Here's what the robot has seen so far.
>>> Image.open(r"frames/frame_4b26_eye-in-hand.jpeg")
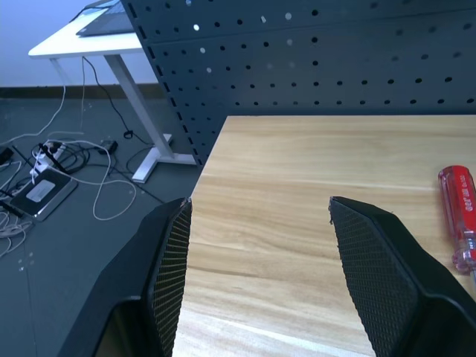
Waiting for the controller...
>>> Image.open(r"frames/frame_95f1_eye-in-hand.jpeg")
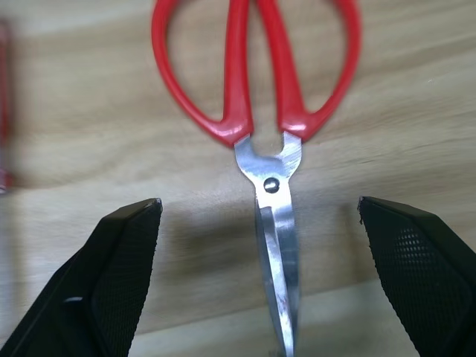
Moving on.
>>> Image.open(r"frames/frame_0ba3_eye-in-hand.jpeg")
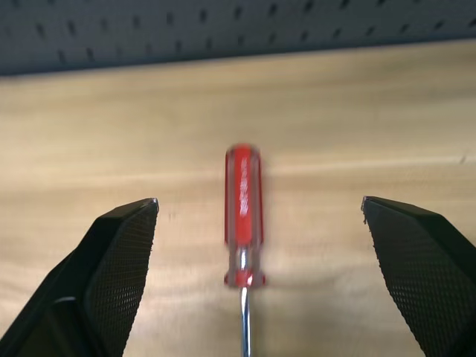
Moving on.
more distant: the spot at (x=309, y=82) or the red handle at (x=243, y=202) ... spot at (x=309, y=82)
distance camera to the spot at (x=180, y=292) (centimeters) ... 17
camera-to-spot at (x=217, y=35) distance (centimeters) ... 21
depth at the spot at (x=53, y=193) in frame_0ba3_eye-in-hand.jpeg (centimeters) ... 20
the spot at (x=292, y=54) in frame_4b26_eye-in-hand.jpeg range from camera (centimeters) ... 31
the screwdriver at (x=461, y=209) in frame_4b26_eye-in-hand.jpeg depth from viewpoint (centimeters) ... 22
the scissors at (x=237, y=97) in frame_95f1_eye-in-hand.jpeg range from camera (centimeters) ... 12
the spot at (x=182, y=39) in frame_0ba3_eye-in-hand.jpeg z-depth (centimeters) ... 22
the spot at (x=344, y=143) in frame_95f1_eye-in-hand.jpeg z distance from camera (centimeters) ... 12
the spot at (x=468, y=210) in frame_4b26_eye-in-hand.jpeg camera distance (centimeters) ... 21
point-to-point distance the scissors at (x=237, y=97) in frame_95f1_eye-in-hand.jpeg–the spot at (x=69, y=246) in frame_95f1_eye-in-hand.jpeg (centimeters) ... 9
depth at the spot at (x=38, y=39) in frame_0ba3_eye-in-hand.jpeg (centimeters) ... 22
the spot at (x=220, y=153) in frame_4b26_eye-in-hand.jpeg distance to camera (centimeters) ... 36
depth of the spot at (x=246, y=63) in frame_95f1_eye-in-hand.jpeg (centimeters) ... 12
